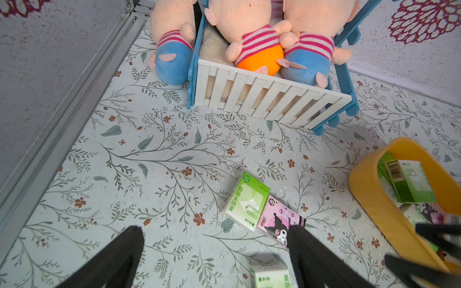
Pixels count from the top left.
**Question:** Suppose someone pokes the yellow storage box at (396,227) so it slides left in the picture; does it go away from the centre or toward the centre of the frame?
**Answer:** toward the centre

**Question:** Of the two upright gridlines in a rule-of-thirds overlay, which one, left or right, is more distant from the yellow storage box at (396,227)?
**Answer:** left

